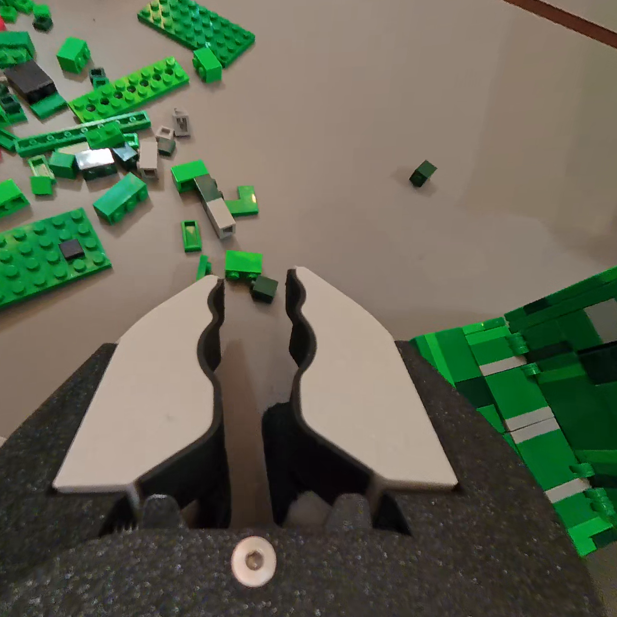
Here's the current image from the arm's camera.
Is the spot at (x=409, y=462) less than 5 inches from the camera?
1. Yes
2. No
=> 1.
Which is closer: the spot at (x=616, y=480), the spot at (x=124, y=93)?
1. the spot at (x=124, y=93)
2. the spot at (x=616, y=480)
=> 2.
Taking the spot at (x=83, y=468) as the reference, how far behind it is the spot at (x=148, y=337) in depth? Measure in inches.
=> 1.2 inches.
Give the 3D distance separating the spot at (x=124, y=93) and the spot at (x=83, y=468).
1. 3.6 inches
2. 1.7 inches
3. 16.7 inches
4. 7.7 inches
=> 4.
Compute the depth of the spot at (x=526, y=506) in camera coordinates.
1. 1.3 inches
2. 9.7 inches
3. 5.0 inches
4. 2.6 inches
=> 4.
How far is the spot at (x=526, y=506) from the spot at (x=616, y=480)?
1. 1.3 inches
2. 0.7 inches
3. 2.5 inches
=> 3.
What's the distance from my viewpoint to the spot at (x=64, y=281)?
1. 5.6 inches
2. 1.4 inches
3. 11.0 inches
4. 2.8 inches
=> 1.
